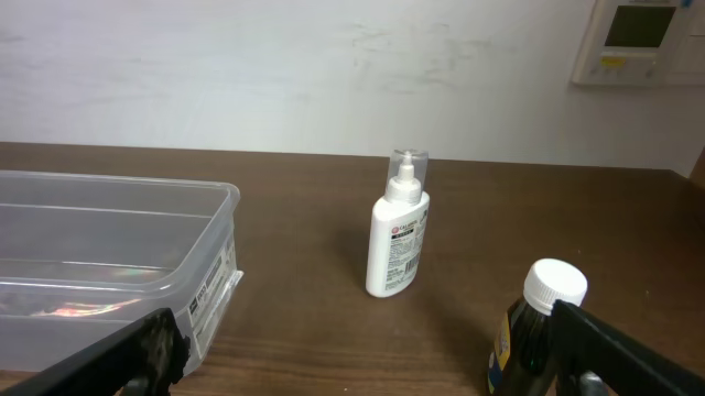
Tell me which way, left or right, the TCP should go for the white bottle at (400, 210). -> Right
Where does the dark bottle at (522, 364) sit relative to the end effector, in its frame, along all three axes? Give it in millimetres. A rough figure will do. -> Right by 107 millimeters, down by 115 millimeters, forward by 86 millimeters
how far till the fingertips are even with the white cap at (556, 282)
Give it in millimetres. A rough figure will do. -> Roughly 91 millimeters
Must the end effector translate rightward to align with the white cap at (556, 282)? -> Yes
After a 100 millimeters push forward along its pointing axis, is the end effector still shy of the white bottle at (400, 210)? -> Yes
